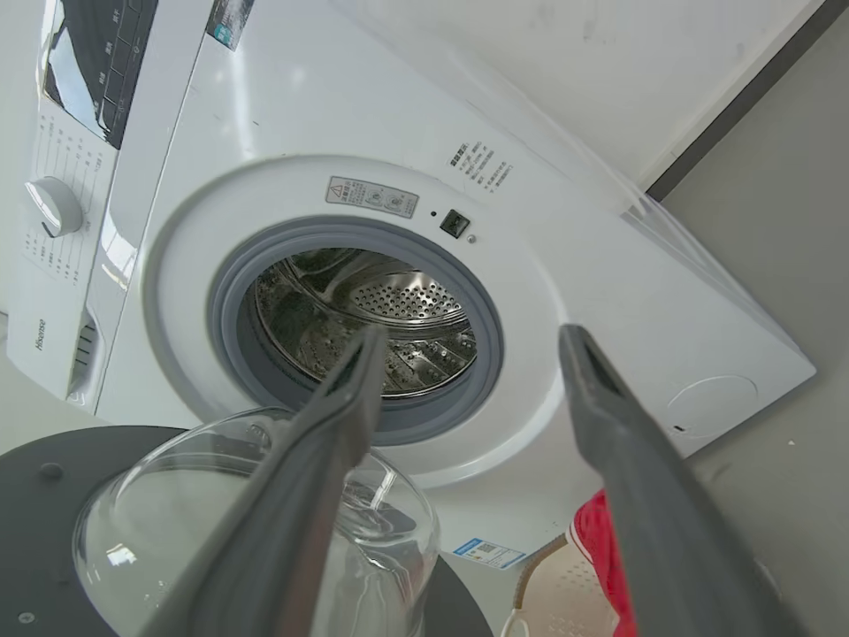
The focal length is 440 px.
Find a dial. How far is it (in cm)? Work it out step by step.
Position in the image: (55, 205)
Edges: (44, 177), (69, 233)
Span in pixels = √((69 - 44)² + (233 - 177)²) = 61 px
Actual span ≈ 5.4 cm
Distance from the camera = focal length × actual span / span in pixels = 440 × 5.4 / 61 = 39.0 cm
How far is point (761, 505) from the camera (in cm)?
52.2
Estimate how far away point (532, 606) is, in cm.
57.2
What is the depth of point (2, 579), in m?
0.230
